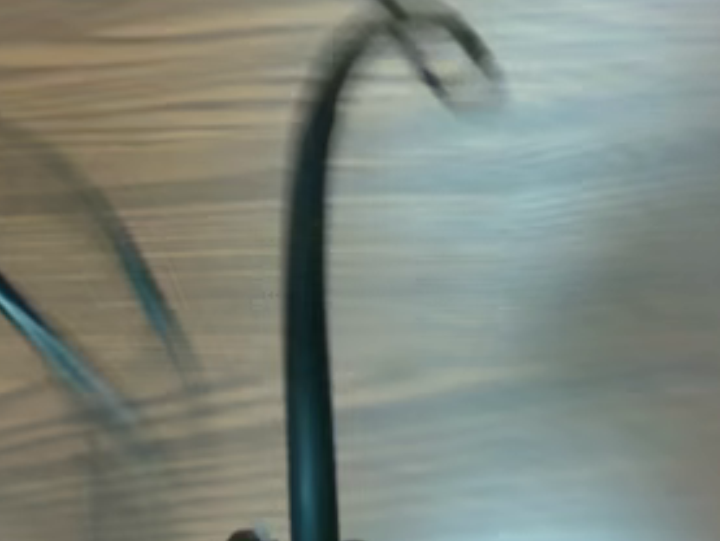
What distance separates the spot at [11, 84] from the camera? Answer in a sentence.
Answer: The spot at [11, 84] lies at roughly 15.9 in from the camera.
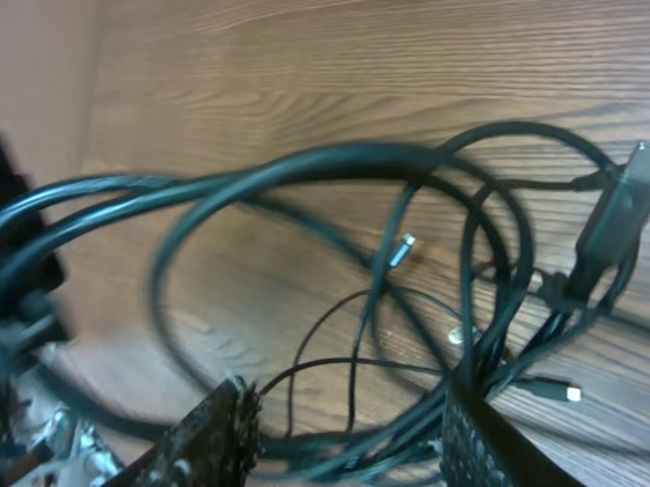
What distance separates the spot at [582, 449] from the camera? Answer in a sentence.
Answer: The spot at [582, 449] lies at roughly 10.8 in from the camera.
